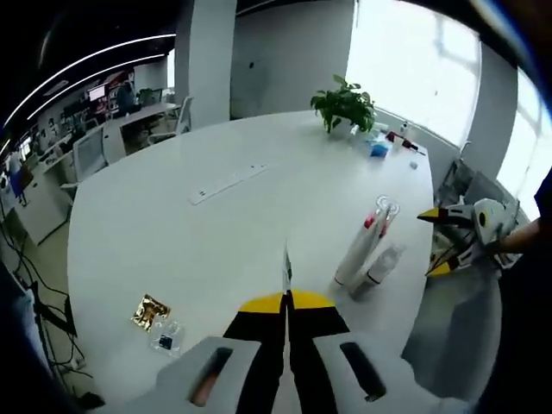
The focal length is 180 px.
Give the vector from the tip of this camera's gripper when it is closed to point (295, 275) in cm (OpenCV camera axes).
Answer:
(3.2, 7.6, 19.5)

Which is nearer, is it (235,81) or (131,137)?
(131,137)

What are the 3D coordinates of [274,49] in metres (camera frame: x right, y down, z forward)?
(-0.080, -2.662, 2.239)

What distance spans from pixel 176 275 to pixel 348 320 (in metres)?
0.321

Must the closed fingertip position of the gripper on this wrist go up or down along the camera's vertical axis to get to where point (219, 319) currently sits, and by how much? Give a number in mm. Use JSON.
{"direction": "down", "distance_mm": 130}

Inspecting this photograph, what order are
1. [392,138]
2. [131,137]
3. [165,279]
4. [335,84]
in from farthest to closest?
1. [131,137]
2. [335,84]
3. [392,138]
4. [165,279]

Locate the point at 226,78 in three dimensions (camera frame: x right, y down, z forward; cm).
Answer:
(-86.8, -209.5, 236.5)

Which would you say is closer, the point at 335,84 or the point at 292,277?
the point at 292,277

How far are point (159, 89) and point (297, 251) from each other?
381.9 centimetres

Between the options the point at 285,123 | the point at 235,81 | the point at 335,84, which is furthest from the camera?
the point at 235,81

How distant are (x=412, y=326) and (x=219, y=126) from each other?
1.171 meters

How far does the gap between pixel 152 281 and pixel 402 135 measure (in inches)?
69.64

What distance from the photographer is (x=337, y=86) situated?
207.4cm

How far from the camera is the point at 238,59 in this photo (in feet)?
8.919

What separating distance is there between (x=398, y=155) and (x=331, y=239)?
0.897 metres

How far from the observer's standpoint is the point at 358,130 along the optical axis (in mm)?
962

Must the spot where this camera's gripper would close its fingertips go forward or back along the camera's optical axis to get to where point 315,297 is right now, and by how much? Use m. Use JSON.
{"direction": "back", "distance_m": 0.033}

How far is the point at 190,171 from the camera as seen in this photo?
0.554 m

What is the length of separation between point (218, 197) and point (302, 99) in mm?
2680

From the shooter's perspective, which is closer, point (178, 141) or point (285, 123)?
point (178, 141)

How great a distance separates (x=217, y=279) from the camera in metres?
0.297

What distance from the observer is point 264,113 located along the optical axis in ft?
10.091

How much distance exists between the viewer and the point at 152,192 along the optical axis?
0.458 metres

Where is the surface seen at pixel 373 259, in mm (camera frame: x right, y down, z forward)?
(206, 115, 353)

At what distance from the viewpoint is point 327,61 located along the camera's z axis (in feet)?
6.332

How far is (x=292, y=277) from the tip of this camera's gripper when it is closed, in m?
0.208

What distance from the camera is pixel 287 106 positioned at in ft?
8.946
